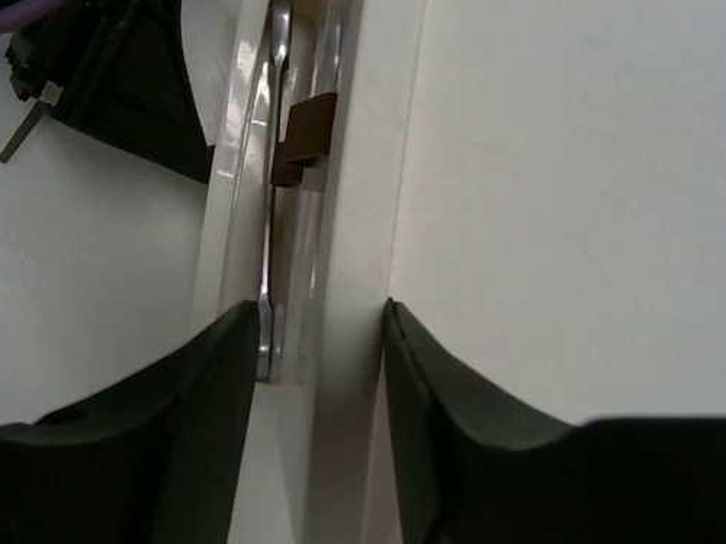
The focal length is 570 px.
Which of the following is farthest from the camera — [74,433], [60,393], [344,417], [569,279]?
[60,393]

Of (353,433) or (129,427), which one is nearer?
(129,427)

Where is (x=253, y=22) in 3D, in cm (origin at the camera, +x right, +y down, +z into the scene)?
(-6.2, -14.1, 31.2)

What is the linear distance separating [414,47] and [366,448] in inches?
4.10

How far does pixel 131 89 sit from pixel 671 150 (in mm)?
225

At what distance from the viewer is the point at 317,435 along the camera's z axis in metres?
0.141

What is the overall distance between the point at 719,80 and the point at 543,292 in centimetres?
10.1

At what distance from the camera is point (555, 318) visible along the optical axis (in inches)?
7.12

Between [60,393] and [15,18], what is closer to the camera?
[15,18]

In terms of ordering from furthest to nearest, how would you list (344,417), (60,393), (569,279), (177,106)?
(60,393) → (177,106) → (569,279) → (344,417)

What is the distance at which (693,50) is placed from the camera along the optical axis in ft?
0.645

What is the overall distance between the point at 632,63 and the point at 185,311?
0.951 ft

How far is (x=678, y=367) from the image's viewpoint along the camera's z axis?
0.189m

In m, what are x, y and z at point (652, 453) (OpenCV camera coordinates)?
(0.017, 0.011, 0.034)

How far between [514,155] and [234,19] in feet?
0.856

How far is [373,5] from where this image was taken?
0.472ft

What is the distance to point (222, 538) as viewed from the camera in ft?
0.350

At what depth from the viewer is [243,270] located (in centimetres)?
31.7

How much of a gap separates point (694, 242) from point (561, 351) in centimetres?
6.3

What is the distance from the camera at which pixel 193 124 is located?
0.284 metres

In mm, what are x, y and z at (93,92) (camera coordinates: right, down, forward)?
(-117, -78, 239)

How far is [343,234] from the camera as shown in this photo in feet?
0.468

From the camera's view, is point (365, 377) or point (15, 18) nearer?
point (365, 377)
